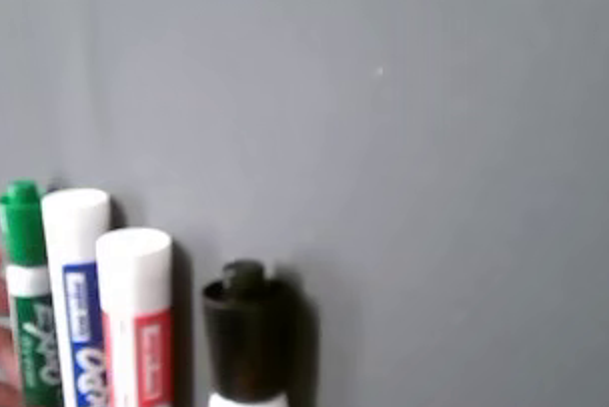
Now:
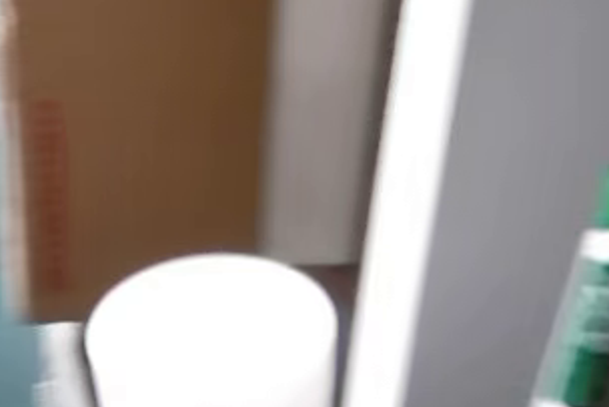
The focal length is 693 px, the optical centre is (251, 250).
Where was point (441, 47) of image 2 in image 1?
out of view
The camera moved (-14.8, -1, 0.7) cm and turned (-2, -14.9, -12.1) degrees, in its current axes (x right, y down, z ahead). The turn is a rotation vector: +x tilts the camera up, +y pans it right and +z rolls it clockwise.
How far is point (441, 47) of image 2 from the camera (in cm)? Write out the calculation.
Same point in image 1: out of view, so can't triangulate
Depth by eye ≈ 36.9 cm
